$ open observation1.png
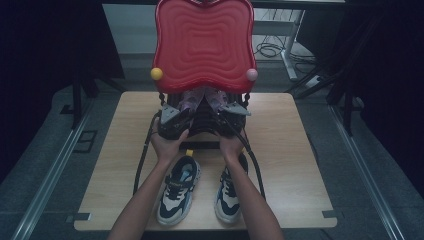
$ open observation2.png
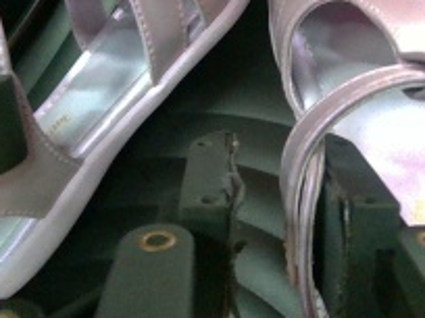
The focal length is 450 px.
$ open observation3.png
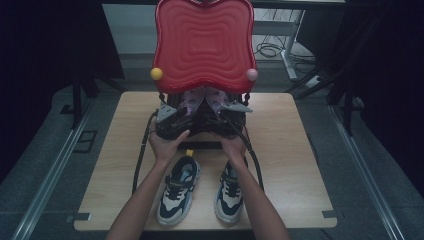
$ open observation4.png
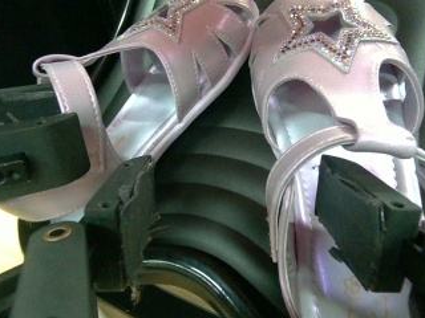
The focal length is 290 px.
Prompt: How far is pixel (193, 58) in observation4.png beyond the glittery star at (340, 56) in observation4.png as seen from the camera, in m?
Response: Approx. 0.047 meters

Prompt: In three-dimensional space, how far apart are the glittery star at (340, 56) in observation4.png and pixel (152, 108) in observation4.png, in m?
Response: Approx. 0.111 meters

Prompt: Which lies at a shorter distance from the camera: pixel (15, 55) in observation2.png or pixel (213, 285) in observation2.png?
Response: Pixel (213, 285) in observation2.png

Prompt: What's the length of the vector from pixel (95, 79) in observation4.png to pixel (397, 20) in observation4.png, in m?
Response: Approx. 0.207 meters

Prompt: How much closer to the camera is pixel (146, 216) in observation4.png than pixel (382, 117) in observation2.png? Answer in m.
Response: 0.039 meters

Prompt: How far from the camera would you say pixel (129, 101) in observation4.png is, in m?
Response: Approx. 0.186 meters

